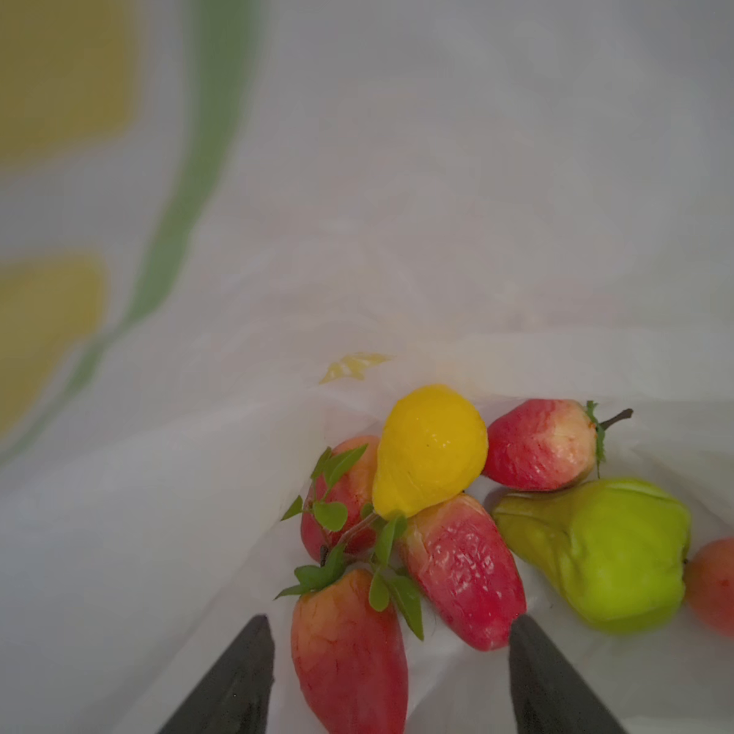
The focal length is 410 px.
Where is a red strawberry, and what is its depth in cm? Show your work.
Position in the image: (344, 638)
Opposite edges: (295, 667), (403, 647)
Span in the image = sqrt((403 - 295)^2 + (667 - 647)^2) = 110 px
Physical span ≈ 5.3 cm
Depth = focal length * physical span / span in the image = 410 * 5.3 / 110 = 19.8 cm
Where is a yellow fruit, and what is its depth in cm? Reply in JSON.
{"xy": [413, 487], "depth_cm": 19.9}
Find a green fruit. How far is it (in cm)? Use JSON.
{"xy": [605, 533], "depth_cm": 18.6}
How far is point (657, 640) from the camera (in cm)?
18.9
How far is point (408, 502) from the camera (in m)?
0.20
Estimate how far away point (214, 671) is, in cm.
7.2
